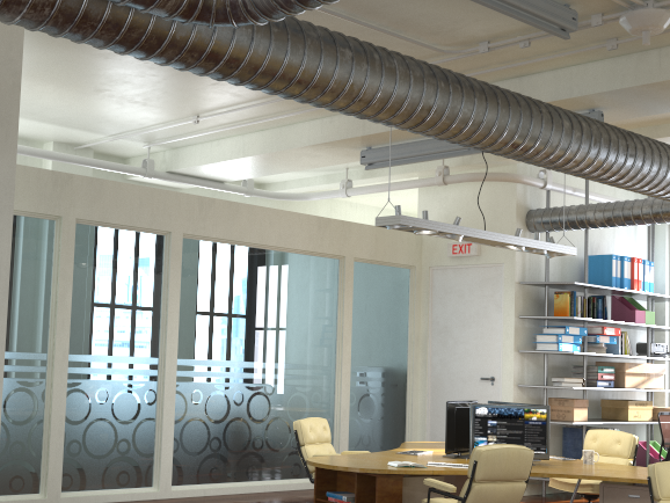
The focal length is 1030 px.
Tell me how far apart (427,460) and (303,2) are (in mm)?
5716

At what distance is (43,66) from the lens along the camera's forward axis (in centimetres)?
1003

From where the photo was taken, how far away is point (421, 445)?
11608mm

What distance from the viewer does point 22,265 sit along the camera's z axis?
1032 centimetres

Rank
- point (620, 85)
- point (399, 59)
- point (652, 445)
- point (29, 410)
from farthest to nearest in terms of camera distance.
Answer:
point (652, 445)
point (29, 410)
point (620, 85)
point (399, 59)

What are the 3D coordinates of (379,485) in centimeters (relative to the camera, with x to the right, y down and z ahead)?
(36, 197, 877)

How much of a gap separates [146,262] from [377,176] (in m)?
4.57

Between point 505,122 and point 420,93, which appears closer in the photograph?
point 420,93

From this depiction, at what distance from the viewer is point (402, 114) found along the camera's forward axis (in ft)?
24.2

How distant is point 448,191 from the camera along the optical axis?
14793mm

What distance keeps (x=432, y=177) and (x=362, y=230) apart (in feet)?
3.80

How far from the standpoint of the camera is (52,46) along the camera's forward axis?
30.8 feet

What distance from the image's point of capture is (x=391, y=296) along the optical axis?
574 inches

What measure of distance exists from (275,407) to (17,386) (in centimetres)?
367

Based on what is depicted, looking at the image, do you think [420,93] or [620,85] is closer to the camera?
[420,93]

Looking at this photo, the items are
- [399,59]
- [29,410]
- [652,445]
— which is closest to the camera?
[399,59]

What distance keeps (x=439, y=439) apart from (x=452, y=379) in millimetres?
859

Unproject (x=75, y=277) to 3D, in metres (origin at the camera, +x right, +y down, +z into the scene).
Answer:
(-2.78, 0.28, 10.79)

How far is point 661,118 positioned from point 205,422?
6.14 metres

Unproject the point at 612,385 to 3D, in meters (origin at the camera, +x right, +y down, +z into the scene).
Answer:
(3.69, 1.81, 14.45)

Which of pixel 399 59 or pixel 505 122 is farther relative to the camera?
pixel 505 122

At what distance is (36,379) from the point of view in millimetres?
10372

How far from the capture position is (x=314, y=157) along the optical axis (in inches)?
505
